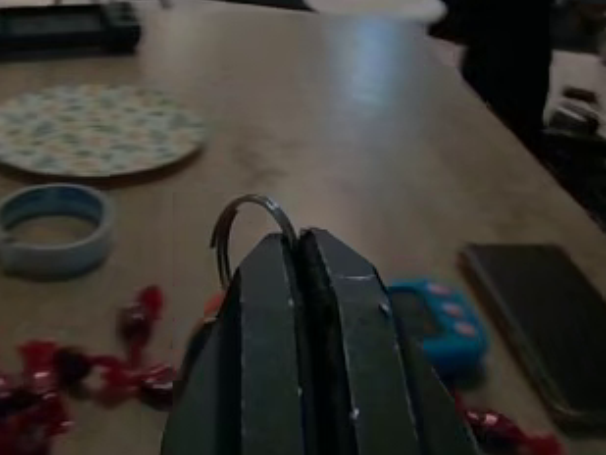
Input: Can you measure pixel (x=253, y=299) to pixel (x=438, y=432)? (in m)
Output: Estimated: 0.022m.
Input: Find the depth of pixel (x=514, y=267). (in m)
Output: It's roughly 0.446m from the lens.
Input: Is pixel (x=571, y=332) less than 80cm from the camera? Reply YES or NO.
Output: YES.
